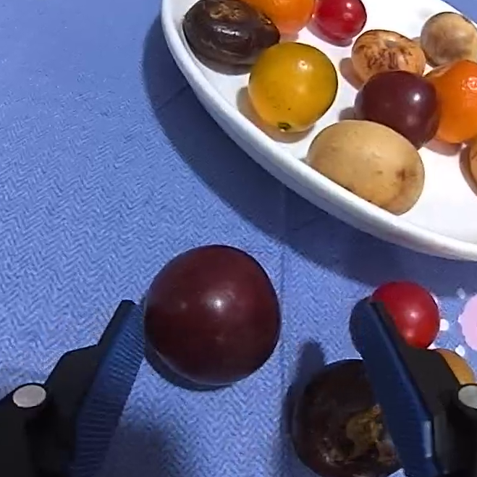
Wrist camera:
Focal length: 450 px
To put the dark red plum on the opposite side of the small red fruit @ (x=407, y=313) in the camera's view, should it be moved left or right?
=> right
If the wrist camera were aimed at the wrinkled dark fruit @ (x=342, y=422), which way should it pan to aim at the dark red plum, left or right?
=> left
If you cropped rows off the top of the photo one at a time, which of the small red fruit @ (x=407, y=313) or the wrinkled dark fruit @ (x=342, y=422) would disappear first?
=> the small red fruit
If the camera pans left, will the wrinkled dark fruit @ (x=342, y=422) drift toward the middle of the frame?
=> no
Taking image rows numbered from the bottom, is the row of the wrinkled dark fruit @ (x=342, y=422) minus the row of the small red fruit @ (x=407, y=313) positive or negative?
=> negative
